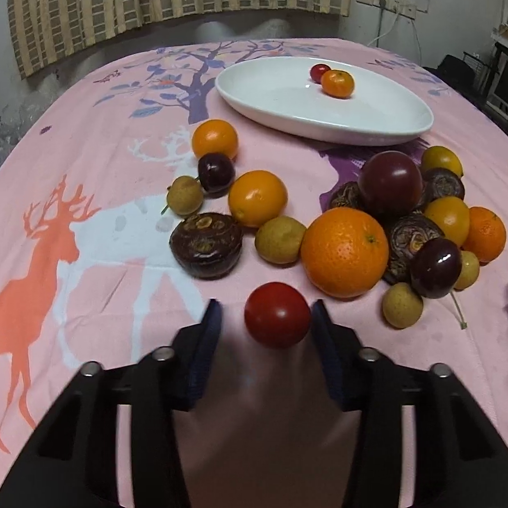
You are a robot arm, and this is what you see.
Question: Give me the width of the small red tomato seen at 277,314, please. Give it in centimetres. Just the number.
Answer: 2.9

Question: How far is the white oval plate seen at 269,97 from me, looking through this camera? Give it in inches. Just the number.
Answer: 10.3

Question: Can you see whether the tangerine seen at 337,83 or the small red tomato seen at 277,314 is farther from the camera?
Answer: tangerine

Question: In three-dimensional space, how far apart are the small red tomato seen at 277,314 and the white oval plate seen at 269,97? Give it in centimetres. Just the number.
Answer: 25.7

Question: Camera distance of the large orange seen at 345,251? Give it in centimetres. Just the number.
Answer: 10.8

